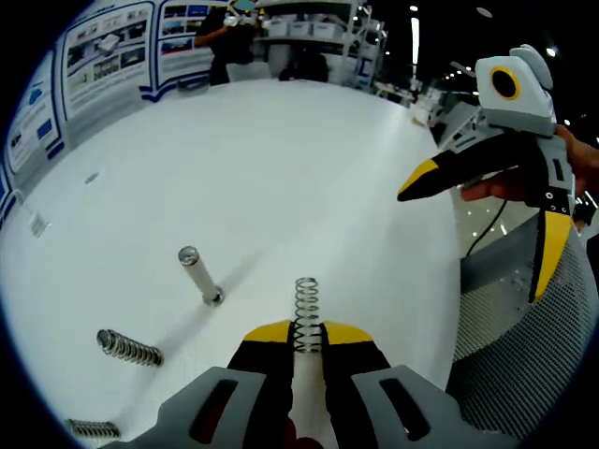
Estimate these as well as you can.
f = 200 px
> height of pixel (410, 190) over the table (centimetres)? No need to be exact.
6
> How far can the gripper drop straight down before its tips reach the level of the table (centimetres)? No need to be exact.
2
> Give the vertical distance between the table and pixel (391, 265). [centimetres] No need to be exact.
0
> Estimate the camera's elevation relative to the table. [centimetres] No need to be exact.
14
